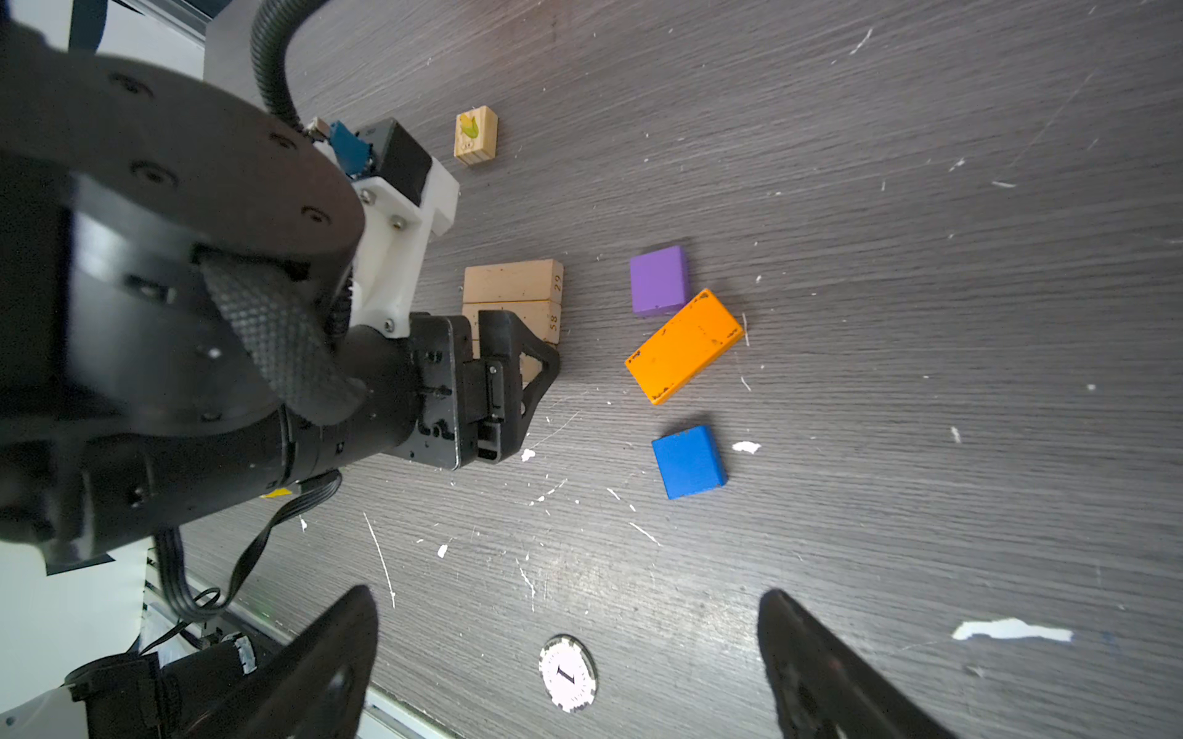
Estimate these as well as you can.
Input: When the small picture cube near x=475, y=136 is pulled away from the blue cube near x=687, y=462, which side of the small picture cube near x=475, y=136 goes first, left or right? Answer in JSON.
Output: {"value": "left"}
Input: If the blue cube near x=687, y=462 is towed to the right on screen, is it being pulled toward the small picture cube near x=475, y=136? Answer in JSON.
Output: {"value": "no"}
